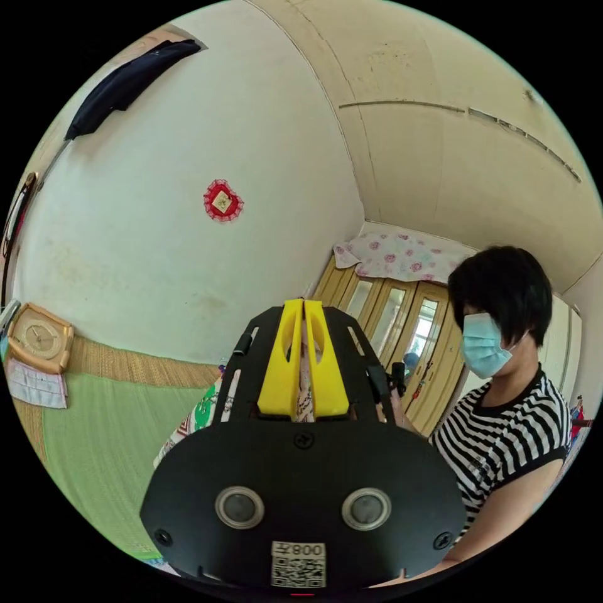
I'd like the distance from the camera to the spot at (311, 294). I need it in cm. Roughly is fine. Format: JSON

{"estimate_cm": 248}

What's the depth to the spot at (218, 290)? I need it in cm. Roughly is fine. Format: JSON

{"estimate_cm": 129}

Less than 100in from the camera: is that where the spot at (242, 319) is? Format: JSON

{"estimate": true}

